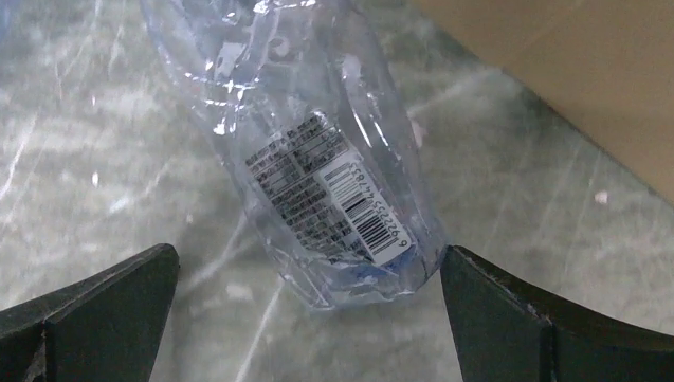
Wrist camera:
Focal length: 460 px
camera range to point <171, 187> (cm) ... 16
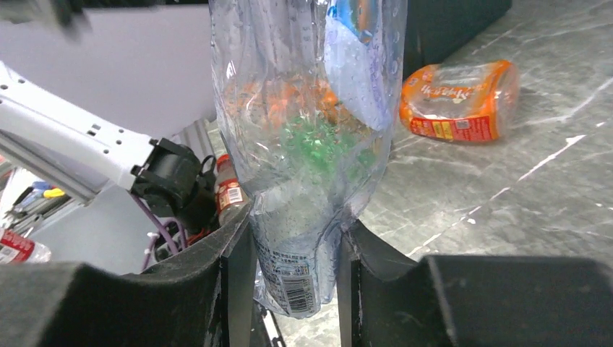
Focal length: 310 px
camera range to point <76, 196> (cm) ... 67
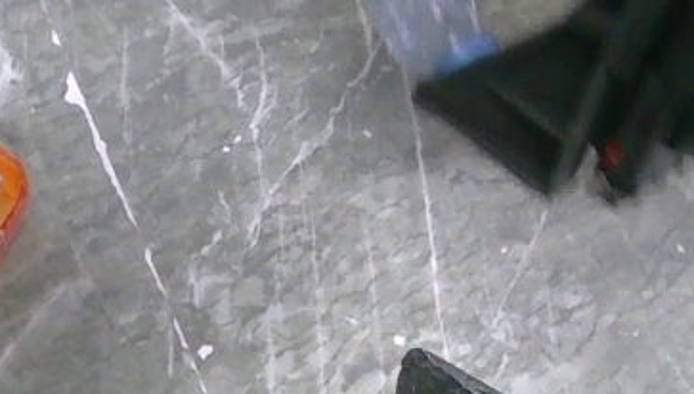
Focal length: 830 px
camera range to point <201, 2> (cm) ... 52
